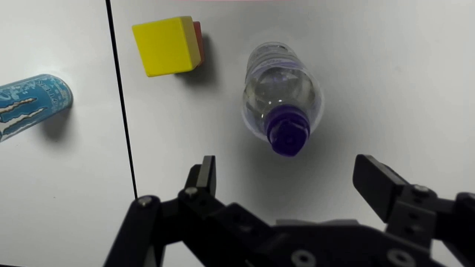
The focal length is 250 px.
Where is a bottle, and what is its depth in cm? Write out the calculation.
Pixel: (280, 89)
Edge pixels: (251, 130), (304, 67)
Size in the image = sqrt((304 - 251)**2 + (130 - 67)**2) = 82 px
True size ~ 7.2 cm
Distance = focal length * true size / size in the image = 250 * 7.2 / 82 = 22.0 cm
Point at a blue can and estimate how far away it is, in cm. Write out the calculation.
Pixel: (36, 99)
Edge pixels: (17, 81), (39, 122)
Size in the image = sqrt((39 - 17)**2 + (122 - 81)**2) = 47 px
True size ~ 6.5 cm
Distance = focal length * true size / size in the image = 250 * 6.5 / 47 = 34.6 cm
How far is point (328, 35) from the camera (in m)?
0.368
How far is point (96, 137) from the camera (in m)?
0.474
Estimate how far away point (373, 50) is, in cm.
37.3
